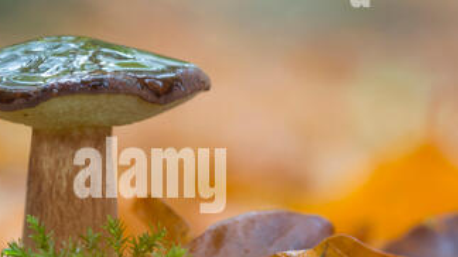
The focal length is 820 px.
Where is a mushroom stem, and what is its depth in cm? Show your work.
Location: (60, 184)
Endpoints: (64, 240), (65, 130)
Size in pixels = sqrt((65 - 64)^2 + (240 - 130)^2) = 110 px
True size ≈ 3.4 cm
Depth = focal length * true size / size in pixels = 820 * 3.4 / 110 = 25.3 cm
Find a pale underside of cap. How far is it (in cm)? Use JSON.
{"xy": [71, 109], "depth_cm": 22.2}
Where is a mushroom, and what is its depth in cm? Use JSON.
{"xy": [69, 112], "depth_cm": 22.5}
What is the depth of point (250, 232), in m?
0.262
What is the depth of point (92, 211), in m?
0.252
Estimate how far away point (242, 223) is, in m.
0.263
